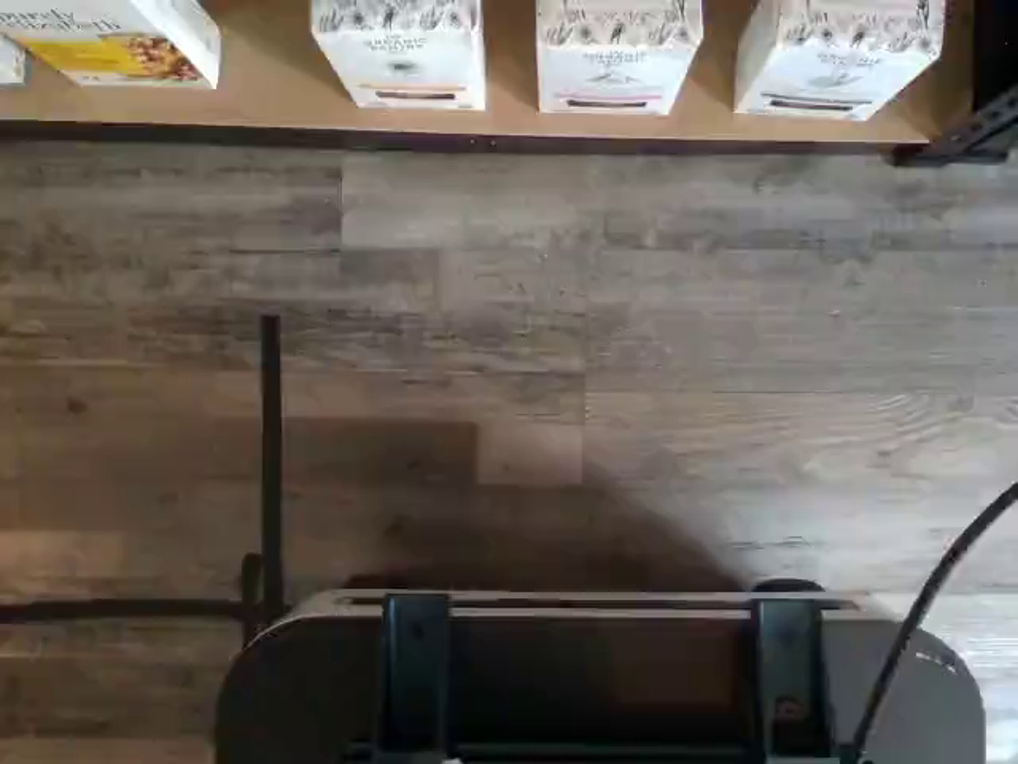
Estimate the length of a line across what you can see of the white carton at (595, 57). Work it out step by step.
Physical size ≈ 11.7 cm
Edges: (538, 57), (692, 57)
Apparent size = 692 - 538 = 154 px
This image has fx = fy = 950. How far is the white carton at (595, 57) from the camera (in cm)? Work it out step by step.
Depth = focal length · physical size / apparent size = 950 · 11.7 / 154 = 72.2 cm
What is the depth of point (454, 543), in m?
0.965
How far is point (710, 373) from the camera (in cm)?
95.8
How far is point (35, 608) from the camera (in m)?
0.973
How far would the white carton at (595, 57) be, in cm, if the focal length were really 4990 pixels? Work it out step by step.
Depth = focal length · physical size / apparent size = 4990 · 11.7 / 154 = 379.1 cm
